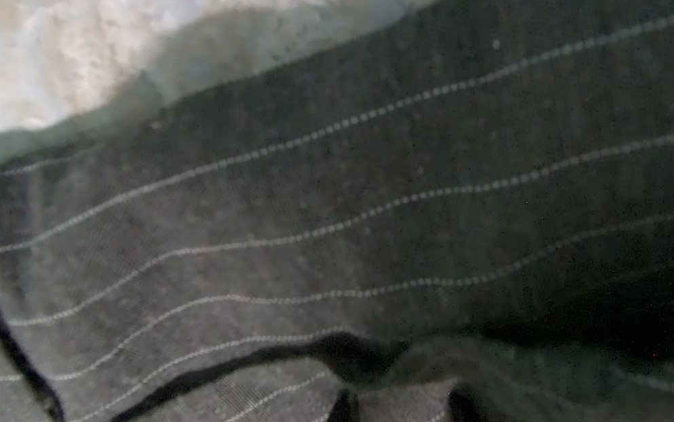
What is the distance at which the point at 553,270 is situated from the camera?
6.7cm

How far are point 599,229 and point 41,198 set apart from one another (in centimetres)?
8.9

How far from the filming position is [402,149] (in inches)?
2.50

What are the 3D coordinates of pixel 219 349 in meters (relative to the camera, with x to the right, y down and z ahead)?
(-0.021, 0.024, 0.094)

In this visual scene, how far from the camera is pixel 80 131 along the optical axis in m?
0.087

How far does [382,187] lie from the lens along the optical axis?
67 millimetres

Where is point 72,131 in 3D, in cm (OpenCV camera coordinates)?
(-4.6, -1.4, 8.7)

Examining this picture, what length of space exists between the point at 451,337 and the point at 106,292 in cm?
6.0

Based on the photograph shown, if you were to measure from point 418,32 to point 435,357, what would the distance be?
5.0 cm

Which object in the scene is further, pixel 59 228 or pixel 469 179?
pixel 59 228

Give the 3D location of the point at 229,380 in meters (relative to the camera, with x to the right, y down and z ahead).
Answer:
(-0.020, 0.030, 0.095)

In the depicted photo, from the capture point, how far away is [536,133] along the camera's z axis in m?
0.057

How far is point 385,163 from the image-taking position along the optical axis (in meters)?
0.065

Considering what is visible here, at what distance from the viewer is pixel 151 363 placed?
9.8 cm

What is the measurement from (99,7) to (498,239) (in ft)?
0.227

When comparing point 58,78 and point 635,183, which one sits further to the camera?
point 58,78

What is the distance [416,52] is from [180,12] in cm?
3.7

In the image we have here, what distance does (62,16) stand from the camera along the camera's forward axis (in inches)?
2.99

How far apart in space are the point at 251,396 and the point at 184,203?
0.135 feet

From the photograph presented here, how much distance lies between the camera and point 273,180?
70mm

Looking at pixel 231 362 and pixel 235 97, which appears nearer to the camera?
pixel 235 97
